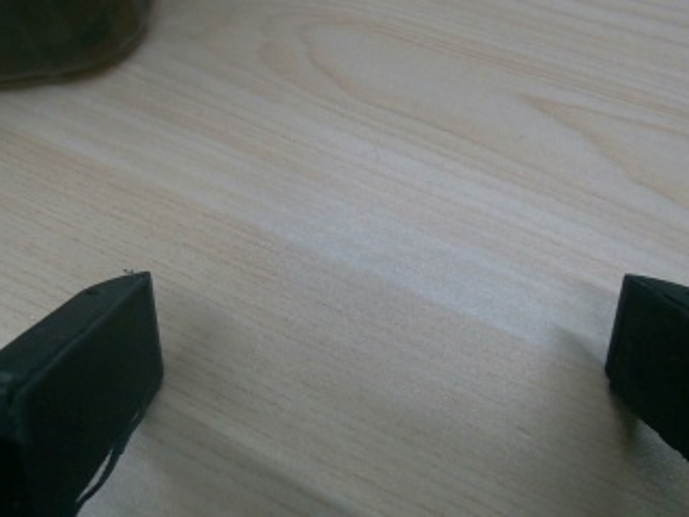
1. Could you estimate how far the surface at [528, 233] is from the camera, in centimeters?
11.5
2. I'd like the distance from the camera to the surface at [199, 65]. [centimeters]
14.1
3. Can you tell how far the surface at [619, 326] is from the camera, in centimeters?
8.3
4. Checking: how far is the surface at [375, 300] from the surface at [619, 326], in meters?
0.048
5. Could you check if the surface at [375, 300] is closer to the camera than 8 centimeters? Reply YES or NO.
NO
